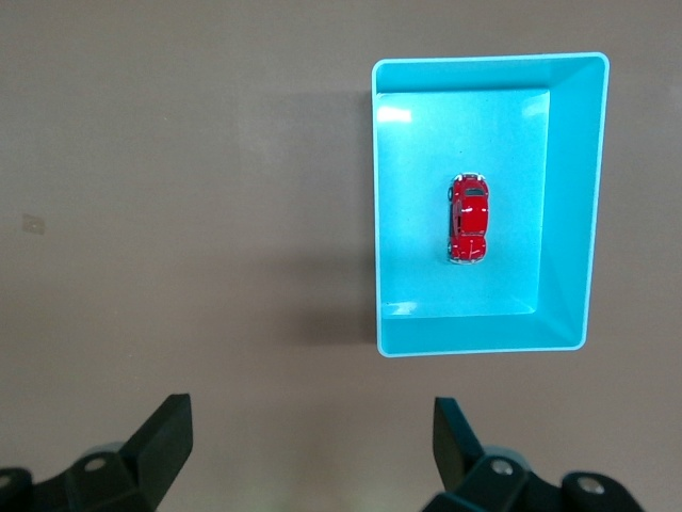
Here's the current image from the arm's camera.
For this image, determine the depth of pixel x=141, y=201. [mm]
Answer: 537 millimeters.
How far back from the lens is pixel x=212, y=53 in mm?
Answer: 505 millimeters.
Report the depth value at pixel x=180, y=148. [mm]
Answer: 525 millimeters.
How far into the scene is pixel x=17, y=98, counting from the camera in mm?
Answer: 512 millimeters.
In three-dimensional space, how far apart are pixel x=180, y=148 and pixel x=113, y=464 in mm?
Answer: 483 millimeters.
